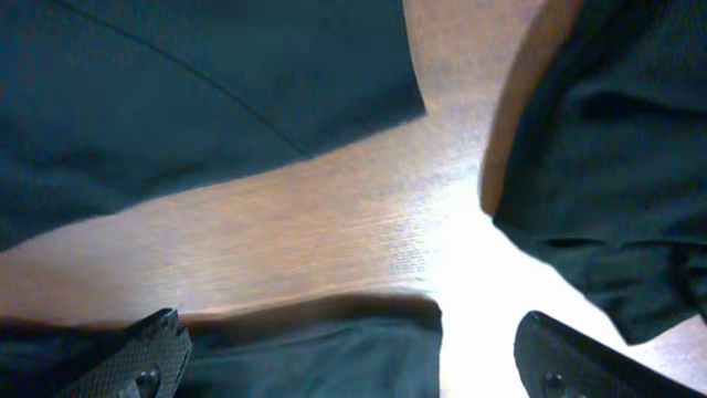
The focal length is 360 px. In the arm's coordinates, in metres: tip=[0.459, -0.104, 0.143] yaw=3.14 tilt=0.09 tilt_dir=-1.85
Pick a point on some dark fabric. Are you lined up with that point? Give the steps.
Dark fabric: at (602, 213)
Where the gripper would land: (346, 173)
Offset right in the image ≈ 0.143 m
Offset up in the image ≈ -0.011 m
Image right, in the arm's axes = (cos(yaw), sin(yaw)) = (cos(3.14), sin(3.14)) = (-1.000, 0.002)
Image up, in the arm's axes = (-sin(yaw), cos(yaw)) = (-0.002, -1.000)
Move = offset right × image right + offset up × image up = 0.143 × (-1.000, 0.002) + (-0.011) × (-0.002, -1.000) = (-0.143, 0.011) m
Goal = tip + move = (0.459, -0.104) + (-0.143, 0.011) = (0.316, -0.093) m
Length of the move = √((-0.143)² + 0.011²) = 0.143 m
Lined up (within 0.02 m)? 0.143 ≥ 0.02, so no
